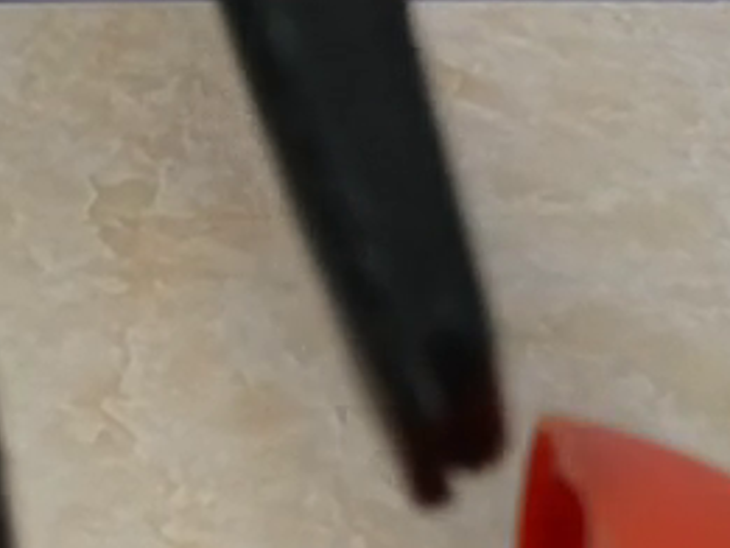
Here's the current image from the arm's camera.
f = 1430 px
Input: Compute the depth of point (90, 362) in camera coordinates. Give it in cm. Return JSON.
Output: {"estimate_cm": 49.4}
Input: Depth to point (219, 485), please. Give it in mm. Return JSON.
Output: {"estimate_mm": 453}
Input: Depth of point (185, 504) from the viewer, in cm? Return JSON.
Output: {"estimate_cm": 44.5}
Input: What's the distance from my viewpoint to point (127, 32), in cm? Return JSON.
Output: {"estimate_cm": 70.1}
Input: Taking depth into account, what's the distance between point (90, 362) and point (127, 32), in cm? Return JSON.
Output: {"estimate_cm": 25.7}
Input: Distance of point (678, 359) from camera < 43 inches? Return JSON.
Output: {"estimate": true}
